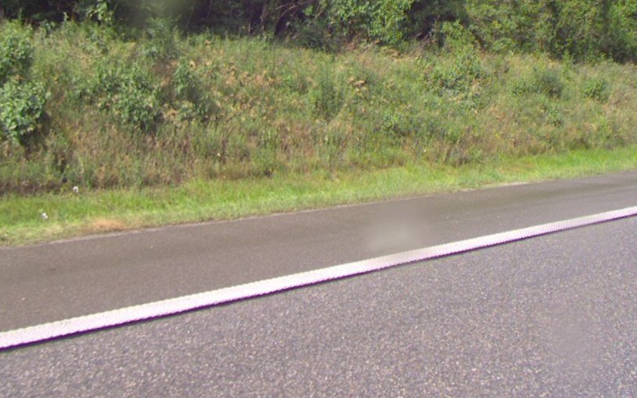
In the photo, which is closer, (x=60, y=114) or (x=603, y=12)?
(x=60, y=114)

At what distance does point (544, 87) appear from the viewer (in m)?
26.0

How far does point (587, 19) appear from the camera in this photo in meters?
37.1

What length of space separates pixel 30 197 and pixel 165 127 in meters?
3.22

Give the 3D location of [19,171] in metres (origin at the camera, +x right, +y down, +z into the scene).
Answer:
(-4.40, -0.36, 11.04)

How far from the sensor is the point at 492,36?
87.9 feet

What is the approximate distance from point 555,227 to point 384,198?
10.9 ft

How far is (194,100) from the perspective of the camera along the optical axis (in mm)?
14563

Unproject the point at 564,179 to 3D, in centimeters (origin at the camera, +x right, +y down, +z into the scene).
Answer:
(459, -39, 1514)

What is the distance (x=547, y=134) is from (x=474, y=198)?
1123cm

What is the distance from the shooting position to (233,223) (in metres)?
9.32

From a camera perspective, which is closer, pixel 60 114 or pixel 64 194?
pixel 64 194

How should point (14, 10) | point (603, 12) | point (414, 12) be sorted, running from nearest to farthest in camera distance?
point (14, 10) → point (414, 12) → point (603, 12)

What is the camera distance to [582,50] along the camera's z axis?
35731mm

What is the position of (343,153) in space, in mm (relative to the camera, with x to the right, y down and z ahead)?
(513, -932, 16438)

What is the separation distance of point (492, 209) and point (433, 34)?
16.7m

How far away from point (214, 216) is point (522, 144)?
13185 mm

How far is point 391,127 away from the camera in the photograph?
18.0 meters

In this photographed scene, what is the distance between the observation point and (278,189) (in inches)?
541

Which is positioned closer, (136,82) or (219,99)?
(136,82)

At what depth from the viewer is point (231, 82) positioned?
15892 mm

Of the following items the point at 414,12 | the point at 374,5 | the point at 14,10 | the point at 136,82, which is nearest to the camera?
the point at 136,82

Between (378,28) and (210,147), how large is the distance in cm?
1112
